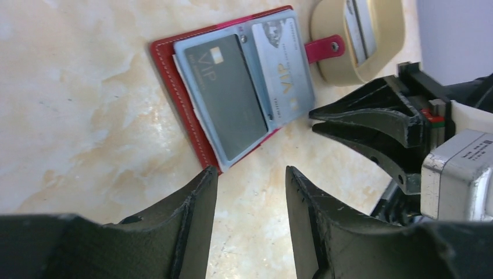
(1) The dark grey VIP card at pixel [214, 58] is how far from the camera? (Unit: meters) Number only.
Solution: 0.180
